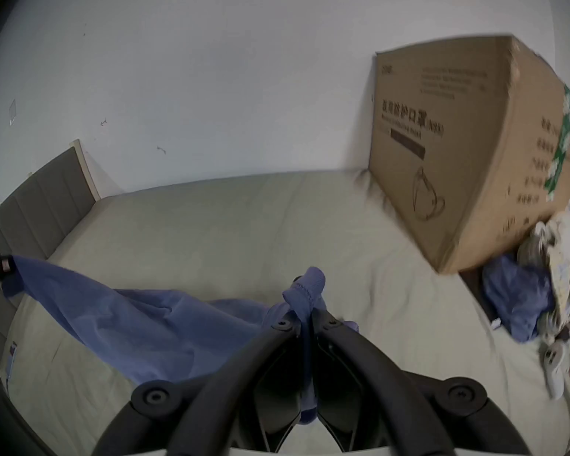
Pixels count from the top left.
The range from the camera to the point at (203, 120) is 751 mm.
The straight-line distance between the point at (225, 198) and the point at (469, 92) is 745 mm.
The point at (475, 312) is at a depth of 281 mm.
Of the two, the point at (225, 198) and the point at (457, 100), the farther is the point at (225, 198).
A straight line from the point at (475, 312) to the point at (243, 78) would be 988 mm long.
